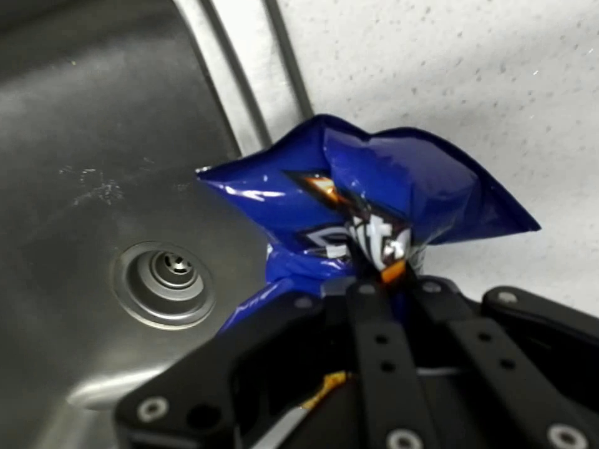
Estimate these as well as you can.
Which is closest to the camera between the drain near (165, 283) and the steel sink near (43, 156)?
the steel sink
distance from camera to point (467, 254)?
about 31.0 cm
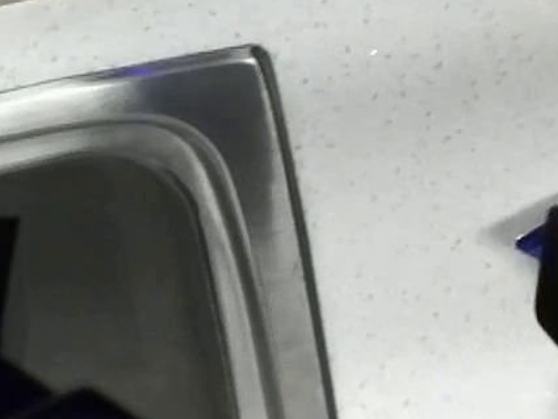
distance from camera to point (201, 91)?
about 44.8 cm
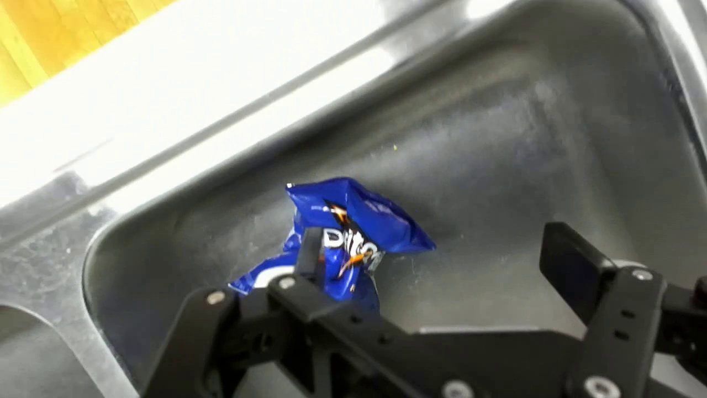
distance from camera to the steel sink near (496, 182)?
about 34.7 cm
